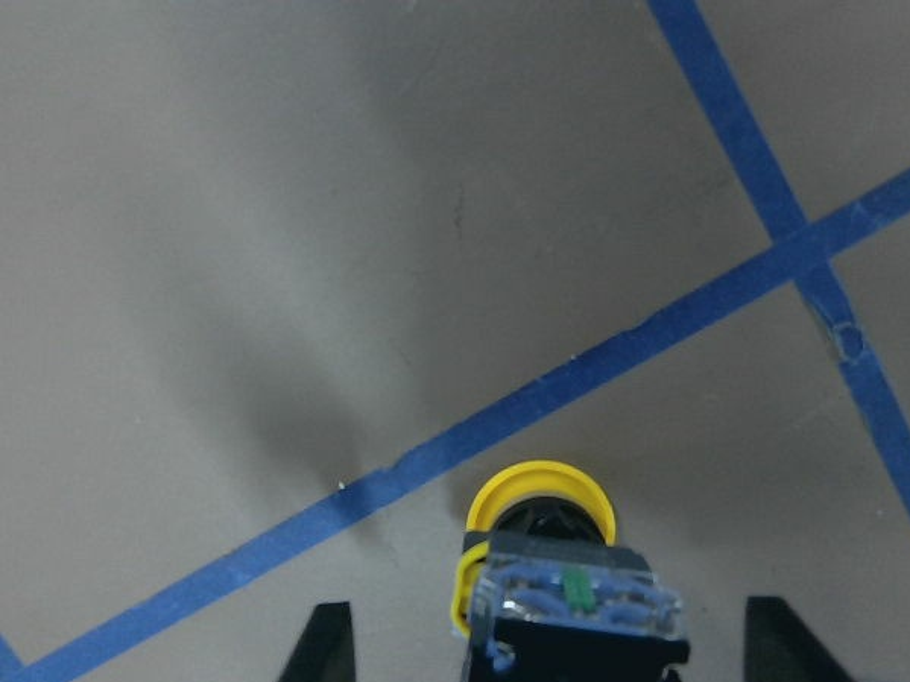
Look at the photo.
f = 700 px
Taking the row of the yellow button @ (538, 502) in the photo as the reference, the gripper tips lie below it.
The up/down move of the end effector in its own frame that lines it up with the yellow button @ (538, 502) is 2.4 centimeters up.
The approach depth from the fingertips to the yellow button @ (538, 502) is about 1.0 centimeters.
